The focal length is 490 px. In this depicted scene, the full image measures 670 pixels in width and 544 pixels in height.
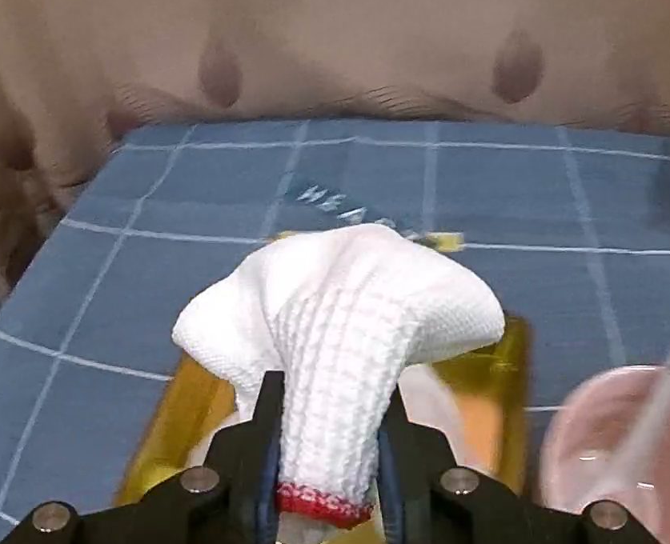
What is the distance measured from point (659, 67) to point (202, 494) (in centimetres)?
49.9

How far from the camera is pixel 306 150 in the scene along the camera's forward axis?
44.4 cm

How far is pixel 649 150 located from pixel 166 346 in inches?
17.96

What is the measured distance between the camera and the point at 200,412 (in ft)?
0.873

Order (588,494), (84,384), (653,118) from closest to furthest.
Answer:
(588,494), (84,384), (653,118)

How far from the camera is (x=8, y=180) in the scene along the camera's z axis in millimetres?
576

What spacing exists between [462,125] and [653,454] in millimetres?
349

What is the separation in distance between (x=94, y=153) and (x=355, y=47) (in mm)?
346

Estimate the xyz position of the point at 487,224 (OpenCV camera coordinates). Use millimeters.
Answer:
(115, -35, 358)

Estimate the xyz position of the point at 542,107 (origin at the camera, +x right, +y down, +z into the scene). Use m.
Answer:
(0.204, -0.160, 0.433)

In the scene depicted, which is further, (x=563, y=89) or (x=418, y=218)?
(x=563, y=89)

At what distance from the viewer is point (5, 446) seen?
267 mm

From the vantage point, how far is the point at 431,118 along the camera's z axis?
1.502 ft

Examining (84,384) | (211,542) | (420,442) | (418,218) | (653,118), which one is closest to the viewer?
(211,542)

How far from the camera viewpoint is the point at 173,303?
0.342 meters

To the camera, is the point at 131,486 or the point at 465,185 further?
the point at 465,185

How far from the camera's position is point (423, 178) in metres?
0.401

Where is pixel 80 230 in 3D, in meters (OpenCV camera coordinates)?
(-0.228, -0.035, 0.397)

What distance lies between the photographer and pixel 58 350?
1.044ft

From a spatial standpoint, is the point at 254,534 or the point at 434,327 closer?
the point at 254,534

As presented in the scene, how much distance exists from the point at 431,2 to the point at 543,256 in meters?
0.233

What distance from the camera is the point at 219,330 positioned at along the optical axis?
0.139 metres

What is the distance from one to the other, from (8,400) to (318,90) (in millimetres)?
383
